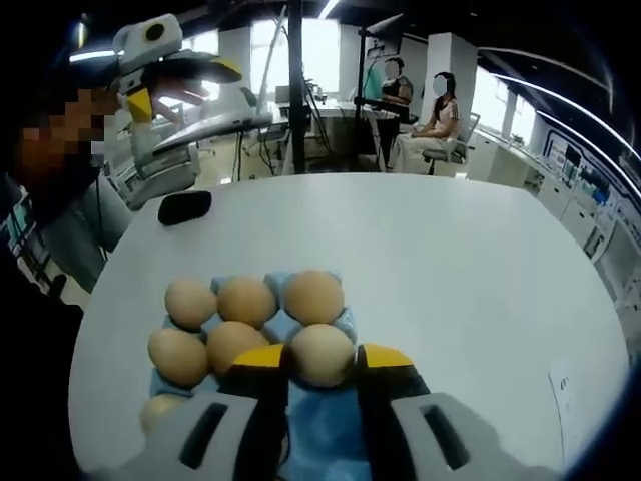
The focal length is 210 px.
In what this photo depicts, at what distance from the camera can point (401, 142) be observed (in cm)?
161.7

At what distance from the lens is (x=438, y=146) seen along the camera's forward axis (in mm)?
1470

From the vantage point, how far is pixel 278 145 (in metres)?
1.85

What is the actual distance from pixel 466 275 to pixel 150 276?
38.3 cm

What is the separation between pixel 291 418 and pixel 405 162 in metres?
1.93

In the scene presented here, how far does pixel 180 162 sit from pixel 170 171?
0.466ft

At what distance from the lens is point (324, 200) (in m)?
0.32

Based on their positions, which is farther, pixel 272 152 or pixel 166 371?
pixel 272 152

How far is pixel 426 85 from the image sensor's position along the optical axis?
2.77m

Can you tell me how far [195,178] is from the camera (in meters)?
1.09

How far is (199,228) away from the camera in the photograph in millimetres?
261

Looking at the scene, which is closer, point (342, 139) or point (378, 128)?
point (378, 128)

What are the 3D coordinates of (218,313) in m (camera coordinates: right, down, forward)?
(-0.076, 0.048, 0.136)

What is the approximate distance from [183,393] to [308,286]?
116 millimetres

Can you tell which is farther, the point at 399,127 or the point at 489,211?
the point at 399,127

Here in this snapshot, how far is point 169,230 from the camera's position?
258 mm

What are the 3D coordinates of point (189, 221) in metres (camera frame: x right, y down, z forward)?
(-0.203, -0.038, 0.273)

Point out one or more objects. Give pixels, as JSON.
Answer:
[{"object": "blue egg tray", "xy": [318, 431]}]
